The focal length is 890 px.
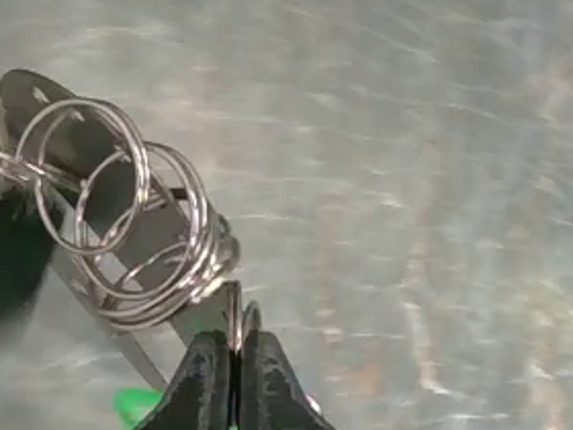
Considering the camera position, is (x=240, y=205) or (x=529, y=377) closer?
(x=240, y=205)

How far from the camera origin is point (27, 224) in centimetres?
26.5

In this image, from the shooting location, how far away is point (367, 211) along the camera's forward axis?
1.040 ft

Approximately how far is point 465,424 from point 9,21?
216mm

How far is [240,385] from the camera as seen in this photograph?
0.401 ft

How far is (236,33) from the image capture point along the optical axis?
295 millimetres

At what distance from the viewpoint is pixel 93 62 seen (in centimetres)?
27.4

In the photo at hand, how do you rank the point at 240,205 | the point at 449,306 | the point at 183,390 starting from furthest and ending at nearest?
the point at 449,306 > the point at 240,205 > the point at 183,390

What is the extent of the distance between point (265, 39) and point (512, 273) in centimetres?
13.3

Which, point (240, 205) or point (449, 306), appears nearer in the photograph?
point (240, 205)

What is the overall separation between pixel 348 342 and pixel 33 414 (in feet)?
0.365

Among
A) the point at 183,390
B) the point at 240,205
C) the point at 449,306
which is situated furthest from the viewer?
the point at 449,306

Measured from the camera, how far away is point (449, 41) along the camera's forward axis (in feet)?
1.090

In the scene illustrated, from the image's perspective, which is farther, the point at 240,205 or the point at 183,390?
the point at 240,205

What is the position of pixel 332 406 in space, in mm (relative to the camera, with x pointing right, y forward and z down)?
(16, 311, 67)

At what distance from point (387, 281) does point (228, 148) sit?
77mm

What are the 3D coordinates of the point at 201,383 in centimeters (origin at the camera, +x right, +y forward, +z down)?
(-1.1, 11.7, 2.3)

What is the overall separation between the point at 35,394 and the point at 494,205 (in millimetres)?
182

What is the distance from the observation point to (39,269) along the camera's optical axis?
0.875 feet

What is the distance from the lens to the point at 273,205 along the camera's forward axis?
30.1cm

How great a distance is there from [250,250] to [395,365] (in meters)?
0.071

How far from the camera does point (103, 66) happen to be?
0.905ft

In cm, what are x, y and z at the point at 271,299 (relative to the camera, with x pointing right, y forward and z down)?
(-0.6, 30.1, 2.9)
